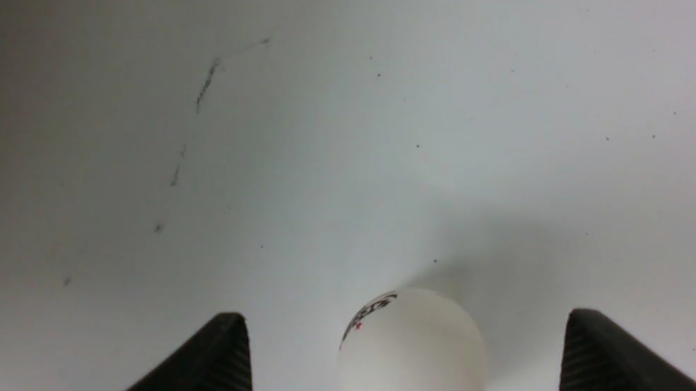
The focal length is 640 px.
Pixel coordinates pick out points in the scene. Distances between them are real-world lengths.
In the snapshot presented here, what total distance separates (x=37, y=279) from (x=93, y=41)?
66mm

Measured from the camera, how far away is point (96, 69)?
17.6cm

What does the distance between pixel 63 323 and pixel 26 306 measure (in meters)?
0.011

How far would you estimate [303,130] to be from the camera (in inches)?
7.09

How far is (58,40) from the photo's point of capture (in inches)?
6.89

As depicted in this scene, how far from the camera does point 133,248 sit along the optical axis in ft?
0.596

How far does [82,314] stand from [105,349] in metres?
0.012

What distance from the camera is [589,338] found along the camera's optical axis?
0.102m

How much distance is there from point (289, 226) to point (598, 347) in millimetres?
102

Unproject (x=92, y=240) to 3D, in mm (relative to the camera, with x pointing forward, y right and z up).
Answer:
(181, -69, -12)

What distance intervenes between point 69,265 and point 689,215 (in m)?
0.177

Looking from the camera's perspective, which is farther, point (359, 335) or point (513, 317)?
point (513, 317)

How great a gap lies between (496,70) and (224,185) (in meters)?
0.083

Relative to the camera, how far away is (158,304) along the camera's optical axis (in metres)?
0.184

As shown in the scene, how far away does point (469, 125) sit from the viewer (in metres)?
0.182

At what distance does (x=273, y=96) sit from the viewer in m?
0.179

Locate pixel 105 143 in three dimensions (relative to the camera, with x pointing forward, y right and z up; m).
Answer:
(0.178, -0.065, 0.014)

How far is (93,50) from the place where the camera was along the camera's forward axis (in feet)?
0.577

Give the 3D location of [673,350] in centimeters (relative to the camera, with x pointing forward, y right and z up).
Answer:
(19.1, 9.8, -4.7)

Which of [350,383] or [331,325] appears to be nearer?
[350,383]
